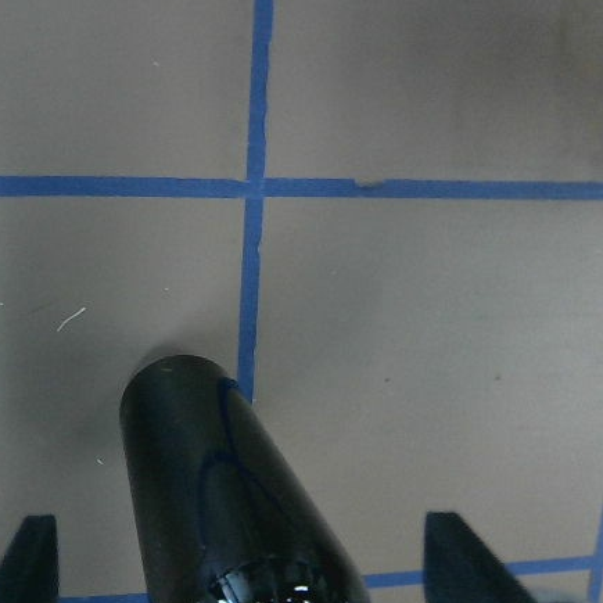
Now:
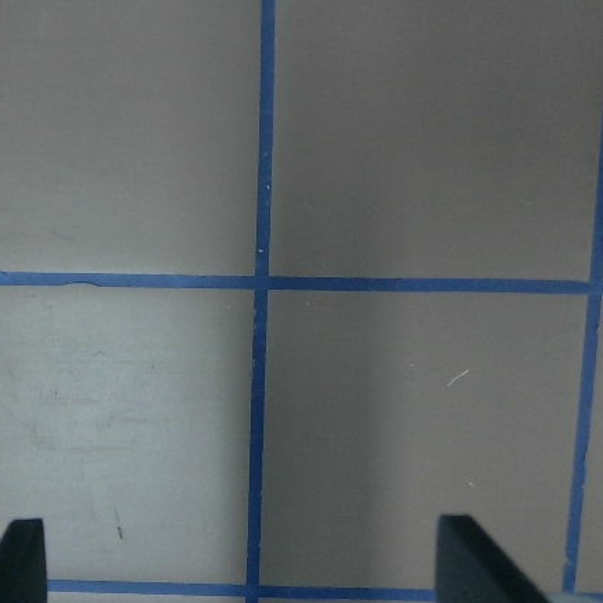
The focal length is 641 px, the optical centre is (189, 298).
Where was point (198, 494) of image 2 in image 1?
out of view
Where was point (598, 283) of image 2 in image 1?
[257, 182]
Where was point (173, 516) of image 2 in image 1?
out of view
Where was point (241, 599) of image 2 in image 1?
out of view
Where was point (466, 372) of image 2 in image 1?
[85, 310]
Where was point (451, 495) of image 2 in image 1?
[77, 475]
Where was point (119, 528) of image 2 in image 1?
out of view
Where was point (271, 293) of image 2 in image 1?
out of view
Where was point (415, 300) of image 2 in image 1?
[2, 208]
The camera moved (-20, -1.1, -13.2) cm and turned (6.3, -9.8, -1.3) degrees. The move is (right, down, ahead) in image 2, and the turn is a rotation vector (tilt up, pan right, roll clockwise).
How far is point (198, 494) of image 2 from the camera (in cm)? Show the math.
In image 1: out of view, so can't triangulate
Depth by eye ≈ 48.6 cm
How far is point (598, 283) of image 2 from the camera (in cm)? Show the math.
In image 1: (257, 182)
Lens distortion: small
With the camera's turn undone = (257, 182) rotated by (-6.3, 9.8, 1.3) degrees = (371, 254)
Disparity in x = 371 − 598 = -227 px
Pixels from centre = 371 − 189 = 182 px
Depth = (focal length × move right − pixels from centre × move ahead) / disparity = (641 × (-20) − 182 × (-13.2)) / (-227) = (-12820 − (-2402.4)) / (-227) = -10417.6 / (-227) = 45.9 cm
